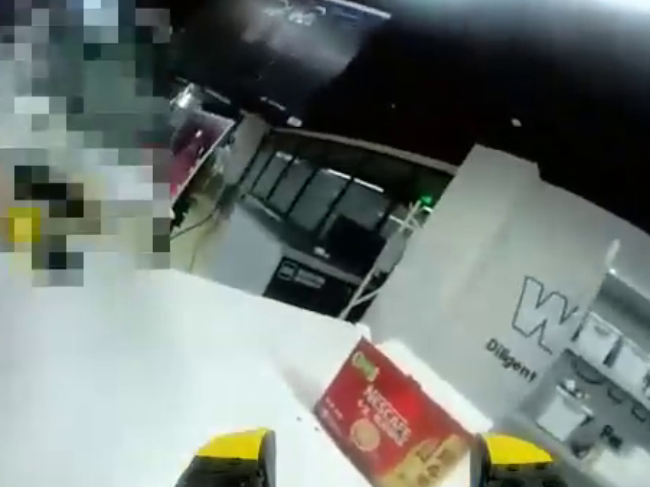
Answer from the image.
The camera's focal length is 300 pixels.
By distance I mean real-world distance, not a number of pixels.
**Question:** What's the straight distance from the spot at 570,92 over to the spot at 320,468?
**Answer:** Around 223.2 cm

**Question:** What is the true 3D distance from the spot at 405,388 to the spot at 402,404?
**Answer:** Around 2.2 cm

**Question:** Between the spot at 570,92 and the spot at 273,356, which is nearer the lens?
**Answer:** The spot at 273,356

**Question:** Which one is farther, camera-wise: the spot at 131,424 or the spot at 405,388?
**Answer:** The spot at 405,388

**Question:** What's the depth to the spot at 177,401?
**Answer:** Around 35.4 cm

